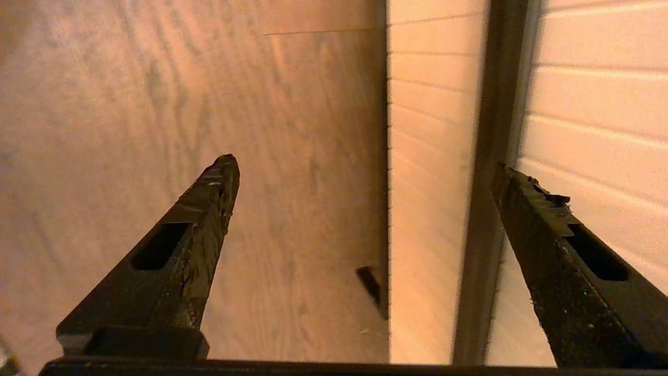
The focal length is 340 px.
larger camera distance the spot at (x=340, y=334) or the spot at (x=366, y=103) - The spot at (x=340, y=334)
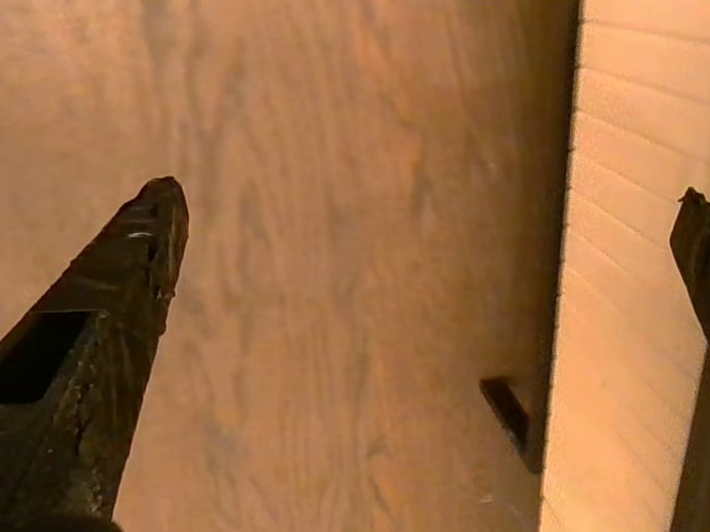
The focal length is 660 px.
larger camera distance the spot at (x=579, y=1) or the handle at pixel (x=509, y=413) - The handle at pixel (x=509, y=413)
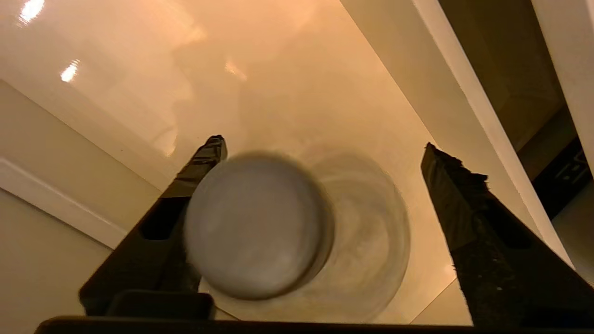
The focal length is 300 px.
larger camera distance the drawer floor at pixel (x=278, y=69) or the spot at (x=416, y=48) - The drawer floor at pixel (x=278, y=69)
